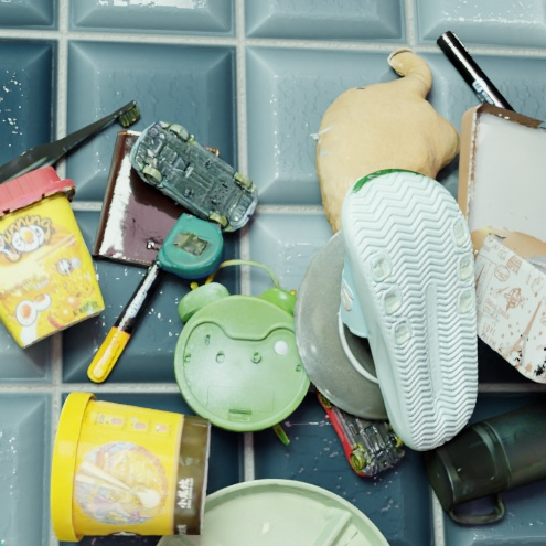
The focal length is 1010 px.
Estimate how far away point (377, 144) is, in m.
0.875
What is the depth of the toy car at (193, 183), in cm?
89.3
